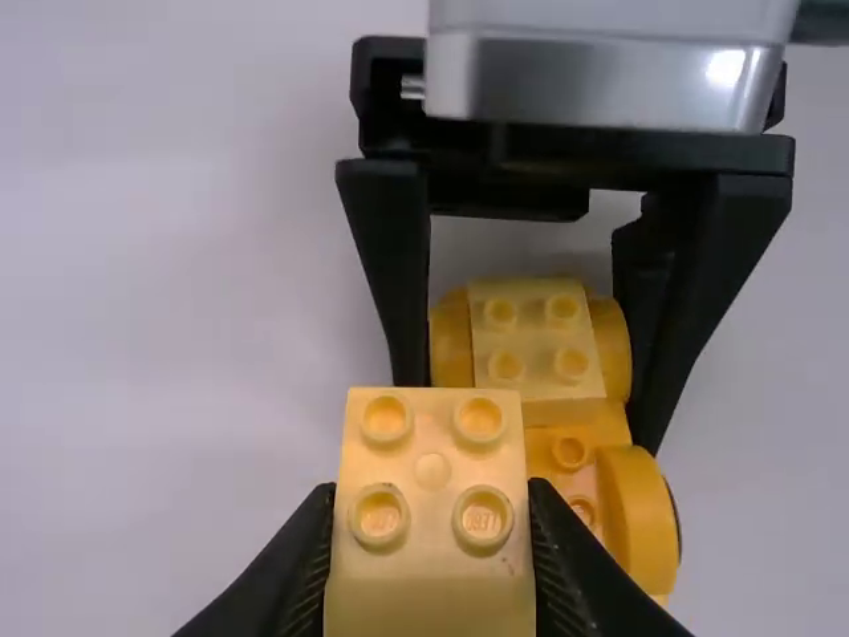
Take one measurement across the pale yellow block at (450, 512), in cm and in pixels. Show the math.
True span ~ 3.1 cm
Edges: (334, 512), (528, 512)
Span in pixels = 528 - 334 = 194 px
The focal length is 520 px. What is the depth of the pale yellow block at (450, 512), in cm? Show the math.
Distance = focal length * true span / span in pixels = 520 * 3.1 / 194 = 8.3 cm
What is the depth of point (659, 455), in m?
0.157
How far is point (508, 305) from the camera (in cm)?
13.6
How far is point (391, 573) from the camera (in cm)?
7.6
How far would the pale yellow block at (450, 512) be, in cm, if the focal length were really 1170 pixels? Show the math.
Distance = focal length * true span / span in pixels = 1170 * 3.1 / 194 = 18.7 cm
